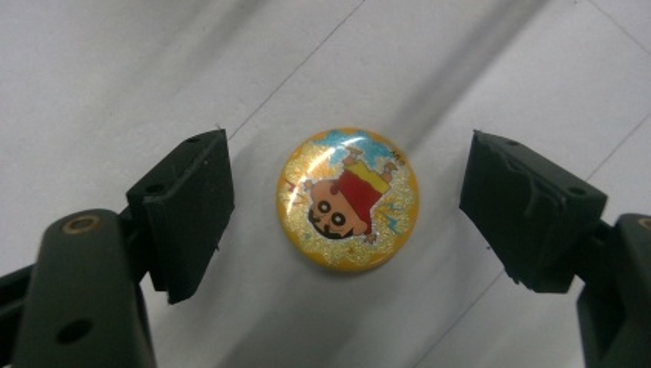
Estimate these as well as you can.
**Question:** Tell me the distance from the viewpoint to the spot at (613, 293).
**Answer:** ~0.061 m

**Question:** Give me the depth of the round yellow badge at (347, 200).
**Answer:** ~0.100 m

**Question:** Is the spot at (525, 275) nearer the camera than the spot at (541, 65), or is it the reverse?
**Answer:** the spot at (525, 275)

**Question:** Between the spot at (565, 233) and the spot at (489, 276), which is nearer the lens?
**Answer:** the spot at (565, 233)

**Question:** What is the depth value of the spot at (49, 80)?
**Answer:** ~0.109 m

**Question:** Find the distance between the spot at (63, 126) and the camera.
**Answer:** ~0.109 m

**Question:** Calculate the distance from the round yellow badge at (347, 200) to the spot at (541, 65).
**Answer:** ~0.078 m

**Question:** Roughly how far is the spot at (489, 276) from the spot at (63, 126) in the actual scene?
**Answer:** ~0.147 m

